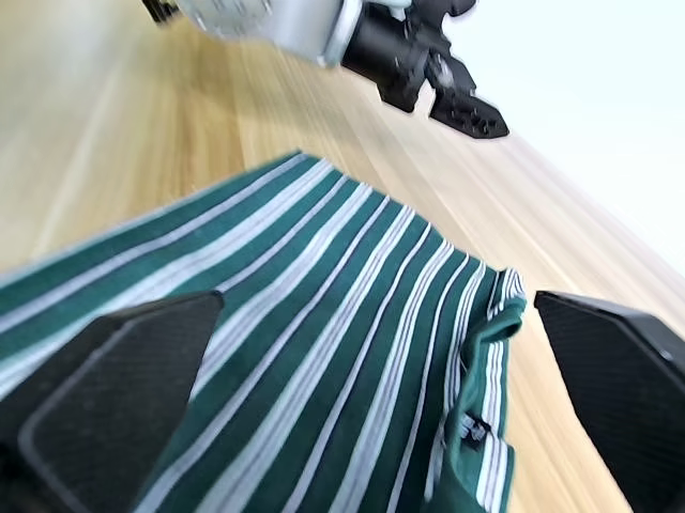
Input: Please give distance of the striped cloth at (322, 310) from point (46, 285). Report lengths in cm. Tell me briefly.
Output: roughly 12.2 cm
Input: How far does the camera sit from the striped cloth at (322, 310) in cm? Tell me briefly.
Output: Roughly 18.0 cm.
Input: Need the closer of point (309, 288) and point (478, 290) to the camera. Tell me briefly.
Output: It looks like point (309, 288) is nearer.
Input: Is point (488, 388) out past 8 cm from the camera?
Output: yep
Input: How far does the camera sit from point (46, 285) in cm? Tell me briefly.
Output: 13.6 cm or so.
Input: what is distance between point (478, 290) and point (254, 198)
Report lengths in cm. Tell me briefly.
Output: It's about 17.5 cm.
